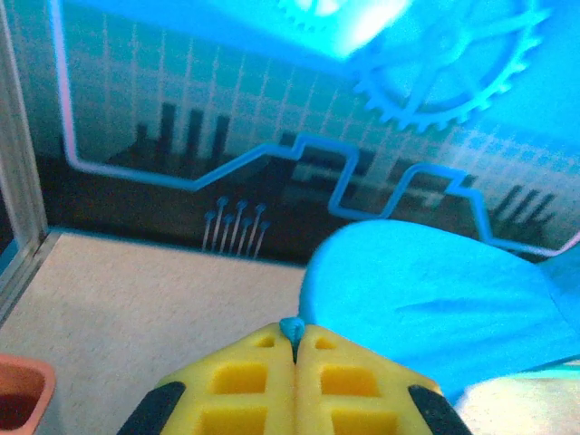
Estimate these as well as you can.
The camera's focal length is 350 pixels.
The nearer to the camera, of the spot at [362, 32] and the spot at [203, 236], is the spot at [362, 32].
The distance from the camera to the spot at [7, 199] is 59 centimetres.
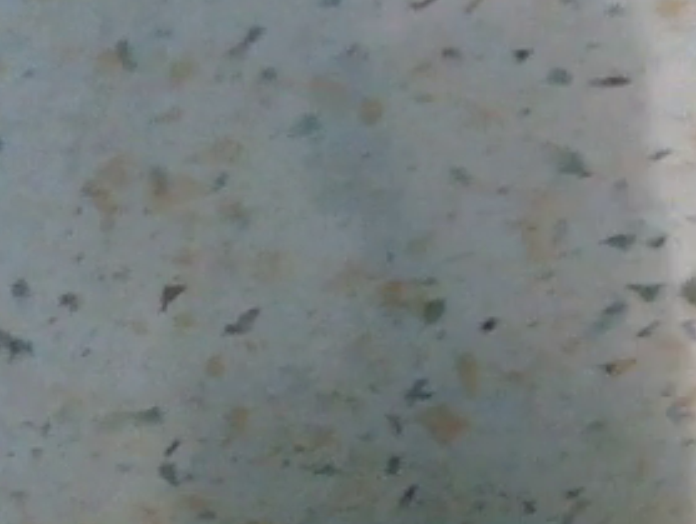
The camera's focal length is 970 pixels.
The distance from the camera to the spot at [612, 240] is 8 centimetres.
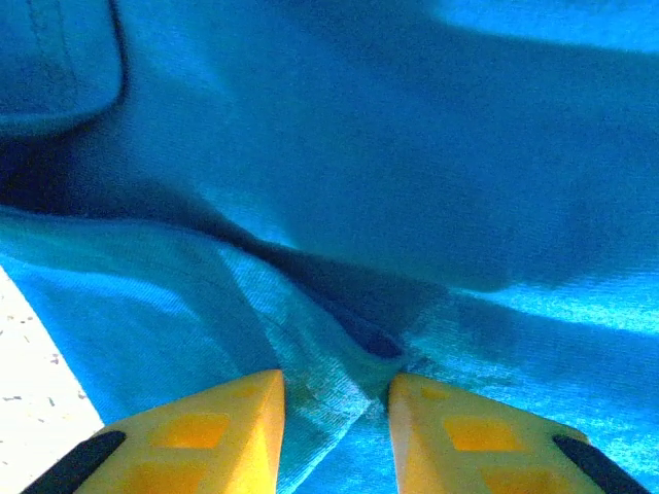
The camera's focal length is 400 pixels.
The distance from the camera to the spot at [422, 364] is 9 centimetres.
